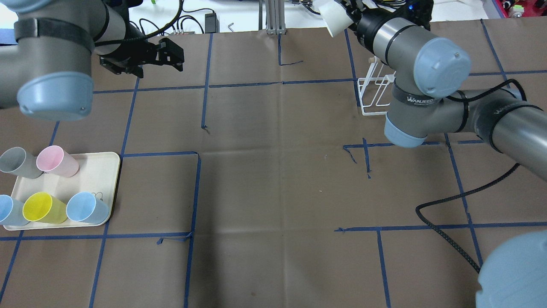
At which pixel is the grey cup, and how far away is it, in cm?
(15, 161), 86.1 cm
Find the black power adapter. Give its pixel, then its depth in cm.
(212, 25), 119.3 cm
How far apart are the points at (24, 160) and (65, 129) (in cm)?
16.0
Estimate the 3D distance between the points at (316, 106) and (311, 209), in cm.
33.0
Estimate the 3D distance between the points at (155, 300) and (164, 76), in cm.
69.6
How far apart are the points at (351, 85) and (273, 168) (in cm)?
37.5
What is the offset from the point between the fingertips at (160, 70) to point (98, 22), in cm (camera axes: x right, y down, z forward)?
-0.1, -0.4, -22.8
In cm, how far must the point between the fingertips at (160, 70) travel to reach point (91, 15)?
24.3
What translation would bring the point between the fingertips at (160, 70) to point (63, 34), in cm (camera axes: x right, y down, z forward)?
-0.6, 3.8, -29.1
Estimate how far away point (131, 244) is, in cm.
79.7
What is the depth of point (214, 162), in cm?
88.2
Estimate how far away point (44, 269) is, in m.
0.781
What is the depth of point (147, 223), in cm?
81.2
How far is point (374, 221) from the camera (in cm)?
78.5
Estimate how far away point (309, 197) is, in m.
0.823
